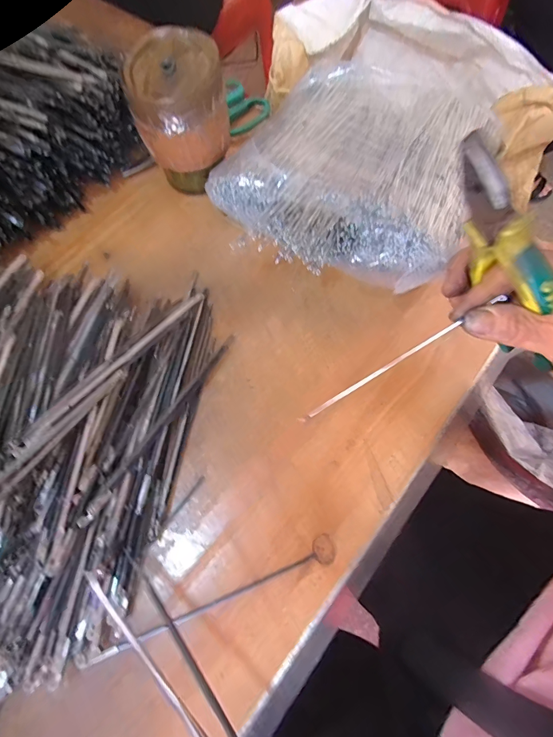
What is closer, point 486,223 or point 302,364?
point 486,223

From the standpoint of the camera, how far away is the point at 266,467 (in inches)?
11.55

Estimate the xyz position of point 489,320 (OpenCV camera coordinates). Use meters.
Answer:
(0.125, -0.028, 0.212)

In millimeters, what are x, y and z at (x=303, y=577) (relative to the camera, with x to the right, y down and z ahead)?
(19, 153, 265)

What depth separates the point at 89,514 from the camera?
256 mm

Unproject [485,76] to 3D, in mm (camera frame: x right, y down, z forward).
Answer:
(230, -321, 398)

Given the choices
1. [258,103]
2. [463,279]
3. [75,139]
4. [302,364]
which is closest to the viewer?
[463,279]

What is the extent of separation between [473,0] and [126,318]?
1.190m

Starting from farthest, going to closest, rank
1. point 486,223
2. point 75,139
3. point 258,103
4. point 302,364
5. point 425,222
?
point 258,103 > point 75,139 > point 302,364 > point 425,222 > point 486,223

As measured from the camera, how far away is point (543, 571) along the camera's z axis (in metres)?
0.373

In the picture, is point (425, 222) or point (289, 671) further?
point (425, 222)

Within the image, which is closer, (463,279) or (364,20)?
(463,279)

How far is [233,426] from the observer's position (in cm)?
30.5

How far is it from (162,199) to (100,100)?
0.326 feet

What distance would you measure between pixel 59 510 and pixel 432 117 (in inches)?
17.61

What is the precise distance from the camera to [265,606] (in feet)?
0.852

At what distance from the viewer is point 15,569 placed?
0.797 ft

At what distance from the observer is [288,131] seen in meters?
0.336

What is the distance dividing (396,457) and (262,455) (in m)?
0.108

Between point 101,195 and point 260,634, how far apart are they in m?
0.442

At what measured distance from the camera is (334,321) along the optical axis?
338 millimetres

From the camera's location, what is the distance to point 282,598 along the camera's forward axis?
262 mm

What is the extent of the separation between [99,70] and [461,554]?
0.622m
